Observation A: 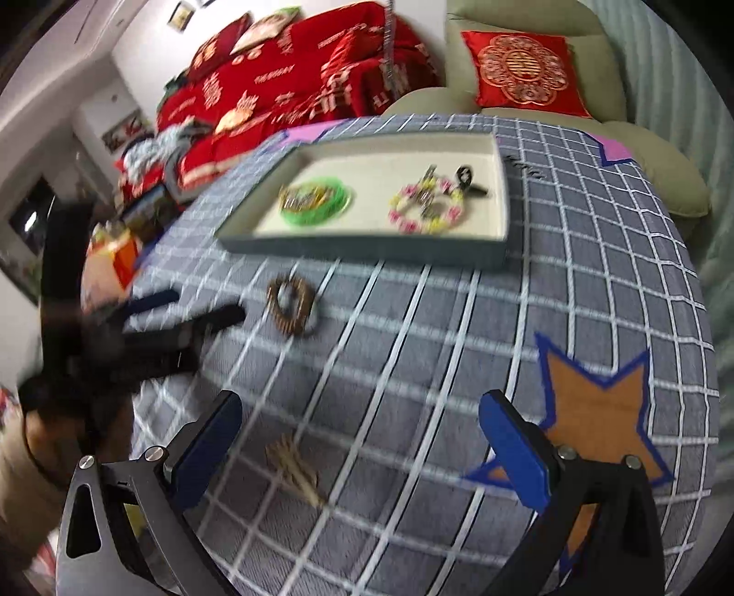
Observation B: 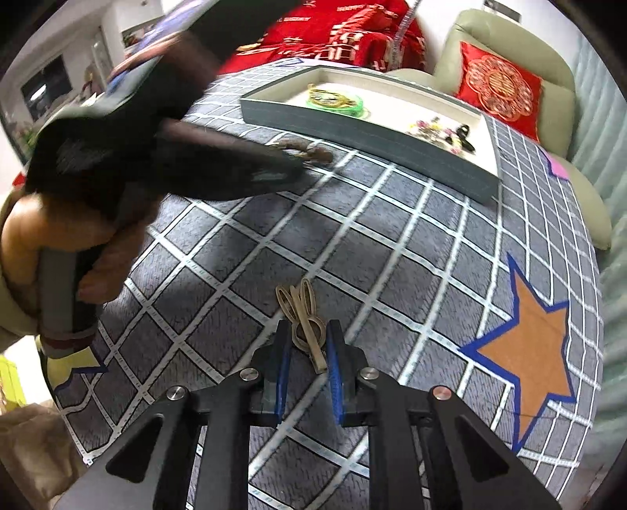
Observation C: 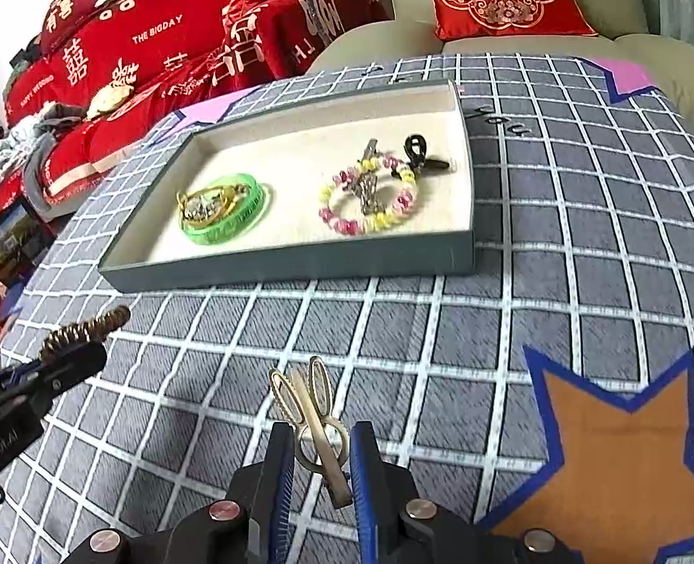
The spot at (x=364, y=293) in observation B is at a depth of 141 mm.
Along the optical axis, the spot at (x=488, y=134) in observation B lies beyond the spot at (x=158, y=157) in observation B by 145 mm.
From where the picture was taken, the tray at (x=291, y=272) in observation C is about 246 mm away.
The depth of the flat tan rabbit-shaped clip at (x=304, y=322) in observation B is 131 mm.
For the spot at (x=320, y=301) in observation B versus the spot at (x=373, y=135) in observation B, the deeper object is the spot at (x=373, y=135) in observation B.
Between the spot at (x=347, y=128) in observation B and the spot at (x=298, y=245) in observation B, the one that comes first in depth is the spot at (x=298, y=245) in observation B.
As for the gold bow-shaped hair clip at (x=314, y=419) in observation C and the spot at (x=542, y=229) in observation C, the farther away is the spot at (x=542, y=229) in observation C.
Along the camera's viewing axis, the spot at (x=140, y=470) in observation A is 52 mm out.
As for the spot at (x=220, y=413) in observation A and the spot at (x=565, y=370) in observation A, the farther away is the spot at (x=565, y=370) in observation A.
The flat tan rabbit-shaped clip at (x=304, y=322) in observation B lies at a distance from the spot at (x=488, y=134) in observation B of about 320 mm.
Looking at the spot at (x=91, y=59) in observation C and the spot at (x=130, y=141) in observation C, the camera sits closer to the spot at (x=130, y=141) in observation C.
